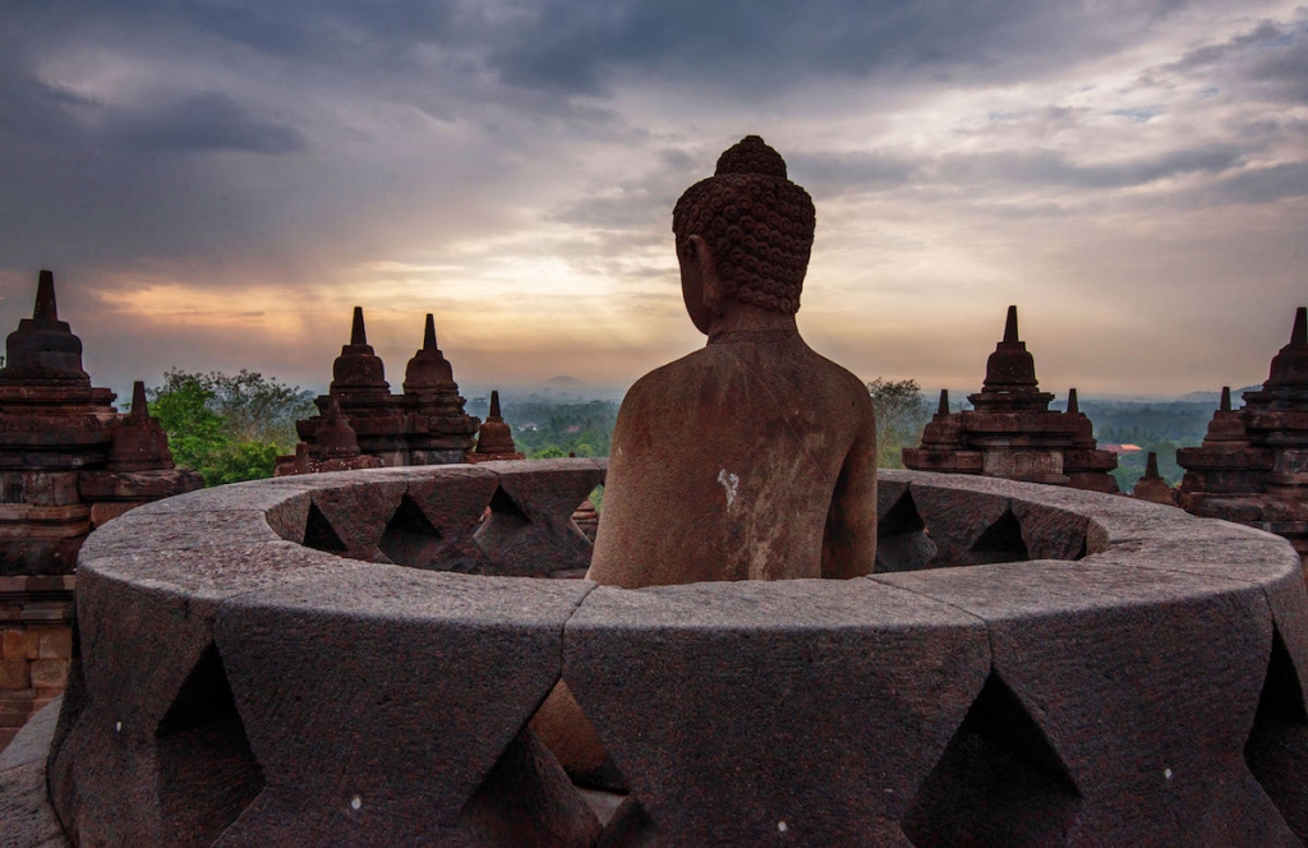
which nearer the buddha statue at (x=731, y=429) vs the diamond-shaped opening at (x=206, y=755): diamond-shaped opening
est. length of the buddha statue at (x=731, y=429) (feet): 3.5
